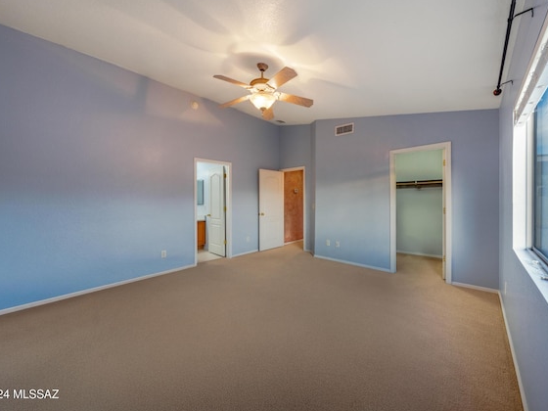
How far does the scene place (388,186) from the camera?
397 centimetres

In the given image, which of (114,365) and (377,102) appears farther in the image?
(377,102)

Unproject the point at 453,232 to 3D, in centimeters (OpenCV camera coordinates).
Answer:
(265, 39, 330)

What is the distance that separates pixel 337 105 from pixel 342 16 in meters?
1.96

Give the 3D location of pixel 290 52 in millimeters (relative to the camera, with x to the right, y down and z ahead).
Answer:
(190, -1679, 2560)

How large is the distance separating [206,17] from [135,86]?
2062mm

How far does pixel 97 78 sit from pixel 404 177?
5.69m

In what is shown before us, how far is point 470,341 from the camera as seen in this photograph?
6.48 ft

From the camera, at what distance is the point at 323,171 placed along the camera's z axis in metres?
4.84

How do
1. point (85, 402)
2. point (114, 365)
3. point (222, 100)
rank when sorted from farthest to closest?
point (222, 100), point (114, 365), point (85, 402)

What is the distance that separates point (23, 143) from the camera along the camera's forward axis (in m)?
2.84

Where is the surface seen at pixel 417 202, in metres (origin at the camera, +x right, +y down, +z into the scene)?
(3.16, -0.08, 4.97)

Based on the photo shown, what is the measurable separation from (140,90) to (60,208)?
200 centimetres

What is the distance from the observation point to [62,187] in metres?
3.08

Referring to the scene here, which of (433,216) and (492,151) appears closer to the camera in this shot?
(492,151)

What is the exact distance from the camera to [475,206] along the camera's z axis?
3112 mm

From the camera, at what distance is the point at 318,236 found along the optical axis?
16.3 ft

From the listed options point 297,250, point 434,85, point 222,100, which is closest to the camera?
point 434,85

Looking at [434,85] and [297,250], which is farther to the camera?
[297,250]

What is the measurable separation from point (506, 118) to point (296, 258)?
3813 mm

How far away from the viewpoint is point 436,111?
3409 mm

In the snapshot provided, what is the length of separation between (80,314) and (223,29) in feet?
10.9

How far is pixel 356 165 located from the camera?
4.35 m
